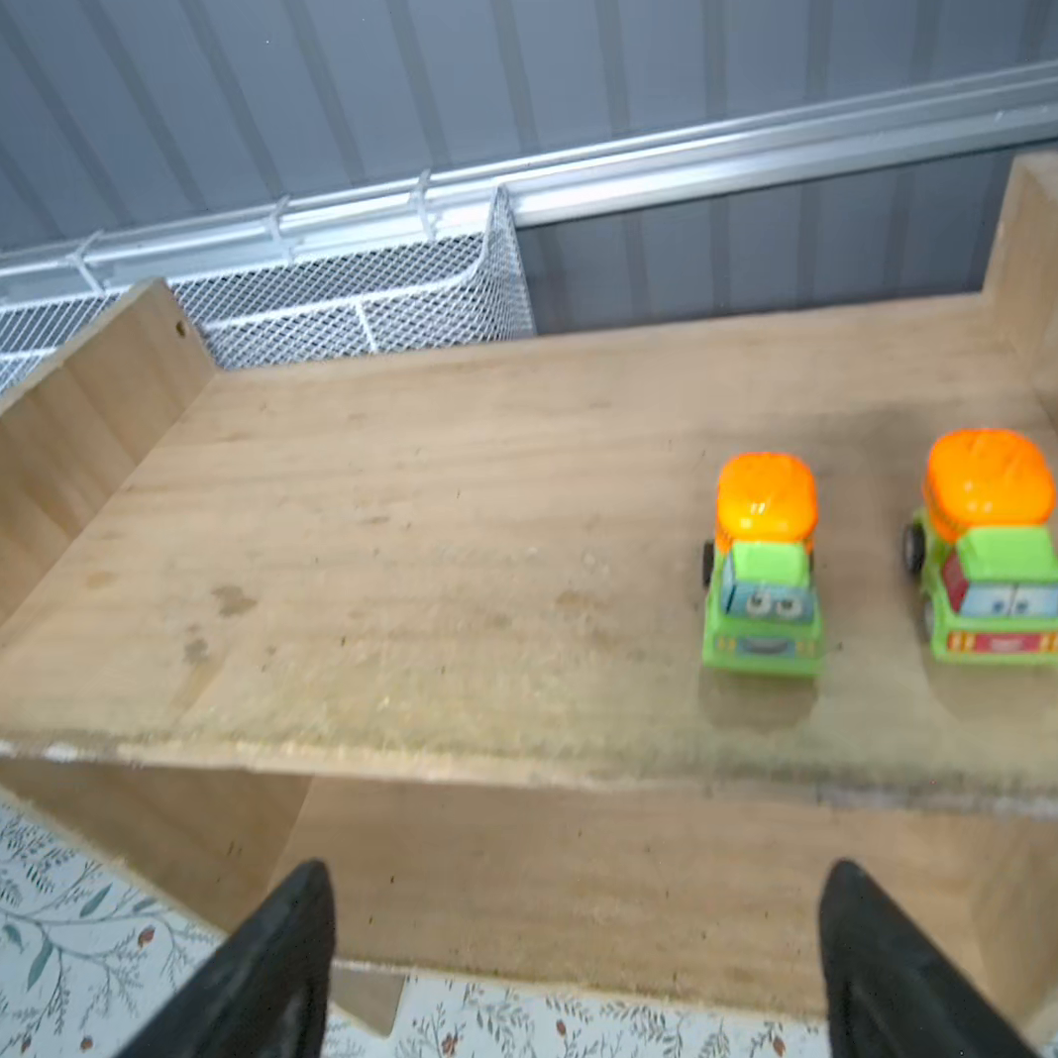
(1) How wide is the orange toy at x=767, y=487 from the gripper's point of view? Measure in mm.
Solution: approximately 25 millimetres
(2) What does the orange-topped toy vehicle at x=979, y=549 measure across? Measure in mm.
Solution: approximately 36 millimetres
